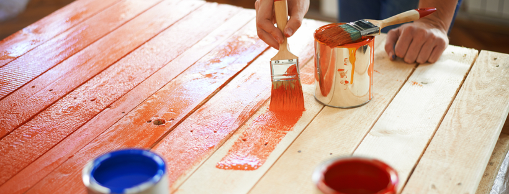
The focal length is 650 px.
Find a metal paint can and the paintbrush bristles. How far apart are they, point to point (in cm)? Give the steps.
Metal paint can: at (344, 71), depth: about 112.6 cm
Paintbrush bristles: at (338, 35), depth: about 110.2 cm
Gap in the image plane: about 6.1 cm
Depth gap = 112.6 - 110.2 = 2.4 cm
Distance = sqrt(gap in the image plane^2 + depth gap^2) = sqrt(6.1^2 + 2.4^2) = 6.6 cm
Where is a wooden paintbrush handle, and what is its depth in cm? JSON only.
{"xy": [406, 17], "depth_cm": 116.2}
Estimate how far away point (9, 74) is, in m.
1.344
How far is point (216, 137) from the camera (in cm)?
110.8
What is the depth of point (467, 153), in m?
1.033
